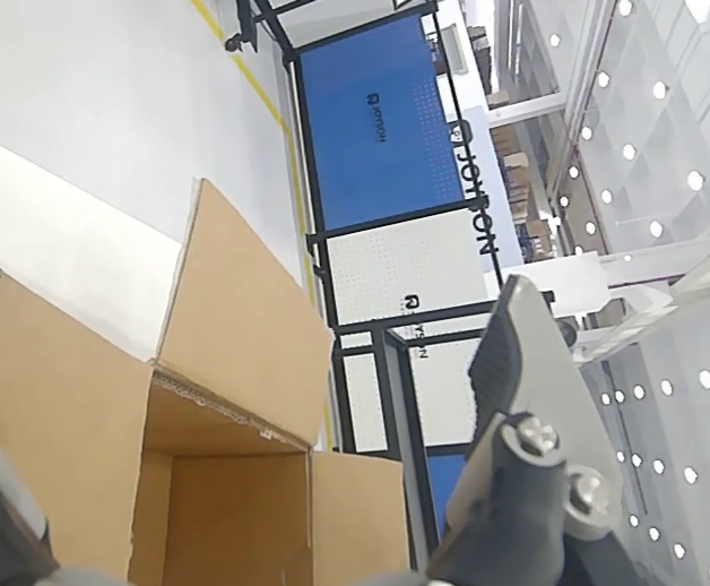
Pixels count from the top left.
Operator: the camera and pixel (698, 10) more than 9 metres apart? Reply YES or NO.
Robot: NO.
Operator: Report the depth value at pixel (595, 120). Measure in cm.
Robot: Roughly 571.8 centimetres.
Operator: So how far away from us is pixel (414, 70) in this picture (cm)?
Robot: It's 357.8 centimetres away.
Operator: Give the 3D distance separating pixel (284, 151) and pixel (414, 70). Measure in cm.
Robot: Looks like 101.2 centimetres.
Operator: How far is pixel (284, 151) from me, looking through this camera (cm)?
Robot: It's 337.8 centimetres away.
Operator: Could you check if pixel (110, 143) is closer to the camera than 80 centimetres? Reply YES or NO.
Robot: NO.
